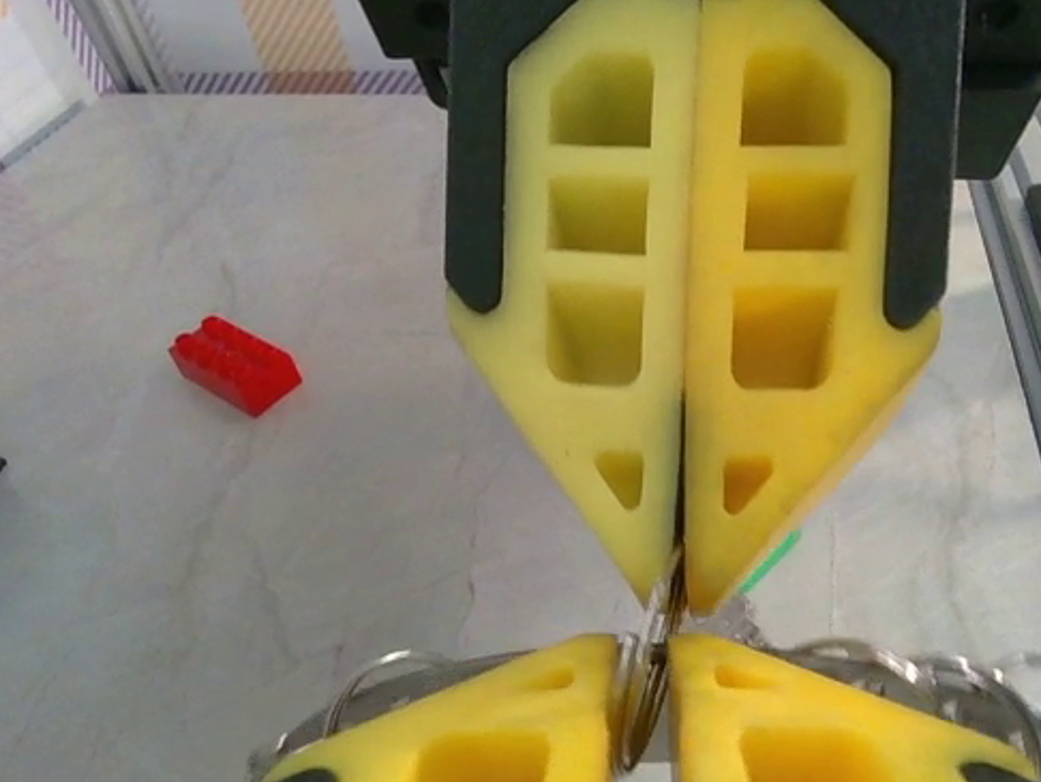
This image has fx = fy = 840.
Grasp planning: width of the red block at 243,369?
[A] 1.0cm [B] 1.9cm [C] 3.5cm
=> C
